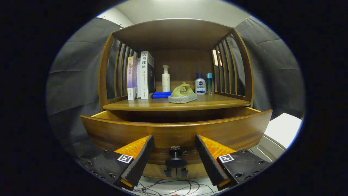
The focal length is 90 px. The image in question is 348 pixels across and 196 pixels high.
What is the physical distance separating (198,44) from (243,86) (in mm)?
399

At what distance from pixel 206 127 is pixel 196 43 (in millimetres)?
541

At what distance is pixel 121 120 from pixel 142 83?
0.211m

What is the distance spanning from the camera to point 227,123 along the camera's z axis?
0.455 feet

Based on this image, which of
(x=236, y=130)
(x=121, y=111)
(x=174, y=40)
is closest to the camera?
(x=236, y=130)

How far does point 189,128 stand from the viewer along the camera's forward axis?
139 mm

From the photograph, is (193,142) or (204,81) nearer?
(193,142)

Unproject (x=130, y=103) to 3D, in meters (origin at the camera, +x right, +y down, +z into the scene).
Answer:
(-0.160, 0.009, 0.287)

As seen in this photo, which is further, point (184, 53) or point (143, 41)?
point (184, 53)

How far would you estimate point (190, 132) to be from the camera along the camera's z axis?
14.0 centimetres

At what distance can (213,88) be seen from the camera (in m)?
0.560

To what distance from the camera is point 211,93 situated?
1.629ft

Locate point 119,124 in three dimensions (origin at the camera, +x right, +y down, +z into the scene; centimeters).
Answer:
(-10.7, 4.8, 13.8)

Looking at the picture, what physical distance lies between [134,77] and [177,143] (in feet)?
1.232

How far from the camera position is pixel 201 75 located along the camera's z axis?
0.465 meters

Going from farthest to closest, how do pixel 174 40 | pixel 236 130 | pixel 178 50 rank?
pixel 178 50
pixel 174 40
pixel 236 130

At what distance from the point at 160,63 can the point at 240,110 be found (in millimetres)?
544

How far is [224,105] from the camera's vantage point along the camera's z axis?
9.32 inches

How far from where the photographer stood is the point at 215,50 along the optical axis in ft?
1.411

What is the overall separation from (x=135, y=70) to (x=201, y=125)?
400 millimetres

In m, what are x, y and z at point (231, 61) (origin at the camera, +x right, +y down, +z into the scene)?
(0.253, -0.212, 0.308)

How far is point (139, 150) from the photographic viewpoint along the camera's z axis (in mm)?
90

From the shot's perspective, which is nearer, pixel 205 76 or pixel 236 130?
pixel 236 130
